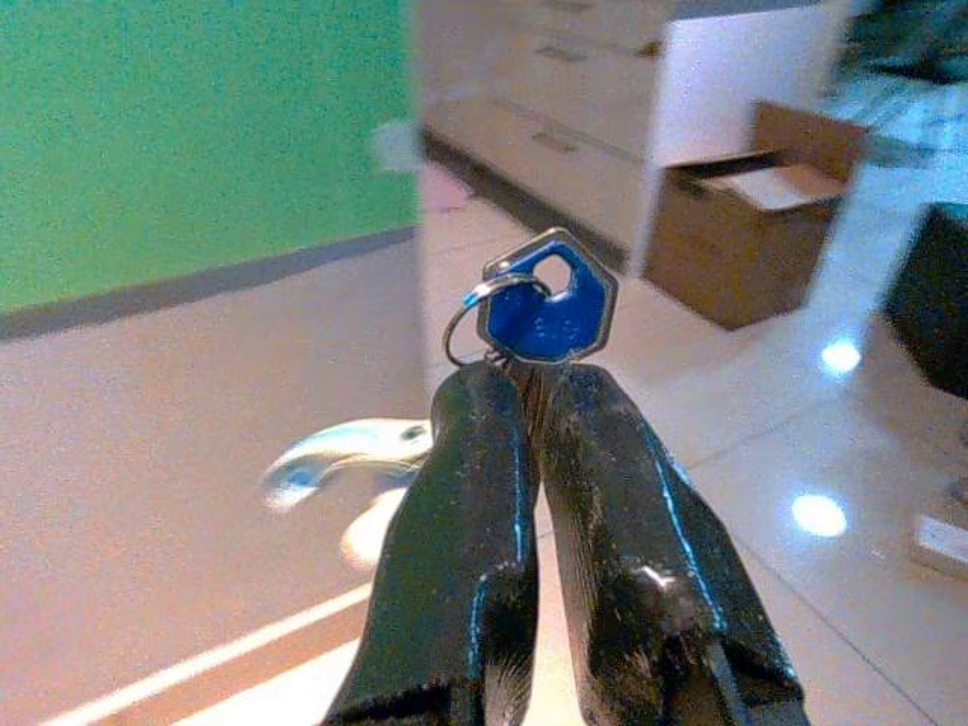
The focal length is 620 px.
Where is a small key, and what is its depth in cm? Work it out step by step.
Position in the image: (533, 325)
Edge pixels: (503, 290), (612, 304)
Span in pixels = √((612 − 503)² + (304 − 290)²) = 110 px
Actual span ≈ 2.0 cm
Distance = focal length × actual span ÷ span in pixels = 620 × 2.0 ÷ 110 = 11.3 cm
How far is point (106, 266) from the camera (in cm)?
47.7
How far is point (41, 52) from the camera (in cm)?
38.8
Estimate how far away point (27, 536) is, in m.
0.584
